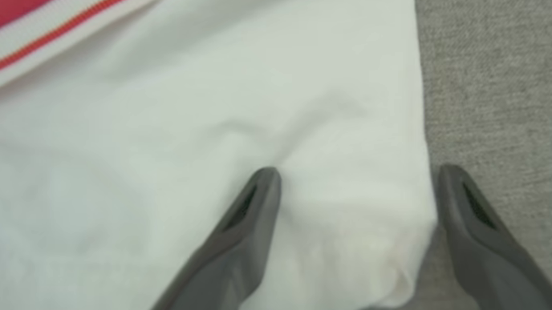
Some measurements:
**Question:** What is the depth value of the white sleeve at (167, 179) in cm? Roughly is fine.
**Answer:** Roughly 11 cm.

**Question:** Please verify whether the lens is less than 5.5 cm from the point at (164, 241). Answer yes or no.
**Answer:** No.

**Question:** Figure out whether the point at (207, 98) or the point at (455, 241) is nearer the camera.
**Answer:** The point at (455, 241) is closer.

